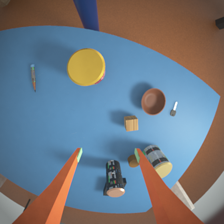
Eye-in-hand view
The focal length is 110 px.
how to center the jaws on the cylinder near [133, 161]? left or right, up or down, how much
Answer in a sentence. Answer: The gripper is lined up with the cylinder near [133, 161] once it moves 8.1 cm to the right and 17.6 cm down.
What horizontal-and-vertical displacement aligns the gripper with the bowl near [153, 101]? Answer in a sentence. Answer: The sideways and vertical offset from the gripper's axis to the bowl is 13.9 cm to the right and 2.7 cm up.
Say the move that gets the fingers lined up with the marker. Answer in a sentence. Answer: Centering the claw on the marker means moving it 23.7 cm to the left and 11.7 cm up.
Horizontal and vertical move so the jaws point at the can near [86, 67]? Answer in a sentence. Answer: The gripper is lined up with the can near [86, 67] once it moves 4.0 cm to the left and 10.7 cm up.
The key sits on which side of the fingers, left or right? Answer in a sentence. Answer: With the gripper as reference, the key sits to the right.
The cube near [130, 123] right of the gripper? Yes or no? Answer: Yes
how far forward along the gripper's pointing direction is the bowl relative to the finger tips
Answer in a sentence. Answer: Depth-wise, along the approach, the bowl lies in front of the fingers by 20.7 cm.
